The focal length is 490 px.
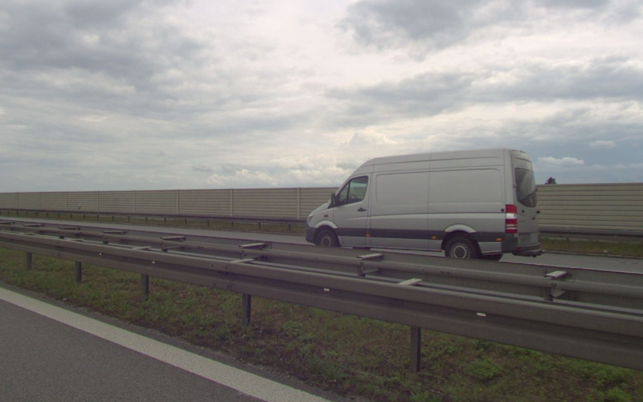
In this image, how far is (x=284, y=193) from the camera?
26068 millimetres

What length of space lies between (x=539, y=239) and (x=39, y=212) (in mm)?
39808

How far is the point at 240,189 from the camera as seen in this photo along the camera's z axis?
91.5 ft

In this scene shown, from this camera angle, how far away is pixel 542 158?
10.3m

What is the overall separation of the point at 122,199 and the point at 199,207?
870 centimetres

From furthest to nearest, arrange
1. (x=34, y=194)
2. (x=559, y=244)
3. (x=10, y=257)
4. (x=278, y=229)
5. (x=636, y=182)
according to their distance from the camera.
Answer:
(x=34, y=194), (x=278, y=229), (x=10, y=257), (x=559, y=244), (x=636, y=182)

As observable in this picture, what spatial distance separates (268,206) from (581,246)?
1859 cm

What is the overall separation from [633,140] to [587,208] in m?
1.40

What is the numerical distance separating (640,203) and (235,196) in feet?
71.1

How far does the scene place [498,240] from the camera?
10.7 metres

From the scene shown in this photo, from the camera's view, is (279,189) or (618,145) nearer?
(618,145)

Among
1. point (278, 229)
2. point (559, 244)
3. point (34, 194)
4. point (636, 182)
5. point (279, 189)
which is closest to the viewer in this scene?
point (636, 182)

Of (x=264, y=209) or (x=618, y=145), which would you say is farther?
(x=264, y=209)

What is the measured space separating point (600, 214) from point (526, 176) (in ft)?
4.83

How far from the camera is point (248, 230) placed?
82.4 ft

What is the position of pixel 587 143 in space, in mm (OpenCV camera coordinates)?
(5093, -1086, 9969)

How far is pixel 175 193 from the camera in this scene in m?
30.9

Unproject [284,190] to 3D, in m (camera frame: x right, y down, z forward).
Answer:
(-2.06, -0.54, 26.01)

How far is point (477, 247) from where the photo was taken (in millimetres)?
10891

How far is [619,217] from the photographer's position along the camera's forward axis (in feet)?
30.9

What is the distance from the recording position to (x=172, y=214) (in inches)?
1128

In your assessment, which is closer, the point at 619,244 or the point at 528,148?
the point at 619,244

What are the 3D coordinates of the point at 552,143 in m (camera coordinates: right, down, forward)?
(4.56, -1.12, 10.24)
